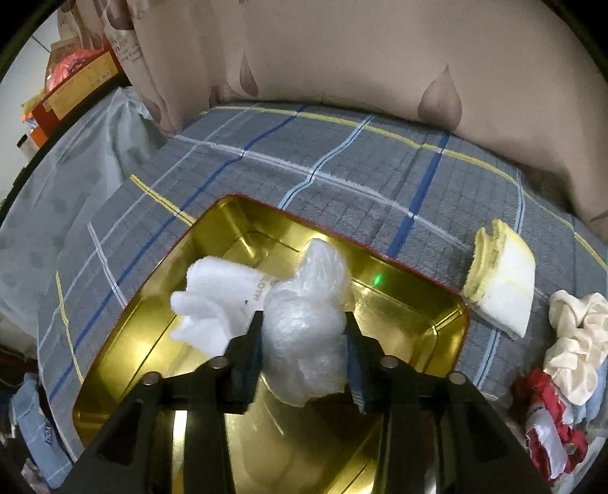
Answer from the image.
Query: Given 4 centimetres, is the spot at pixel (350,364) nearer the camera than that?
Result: No.
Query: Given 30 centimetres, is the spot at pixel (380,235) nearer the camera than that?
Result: Yes.
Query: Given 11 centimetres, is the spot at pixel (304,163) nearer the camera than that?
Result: No.
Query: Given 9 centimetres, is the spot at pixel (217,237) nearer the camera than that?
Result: No.
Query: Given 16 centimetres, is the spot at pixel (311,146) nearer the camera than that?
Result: No.
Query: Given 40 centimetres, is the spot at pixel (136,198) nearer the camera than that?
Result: Yes.
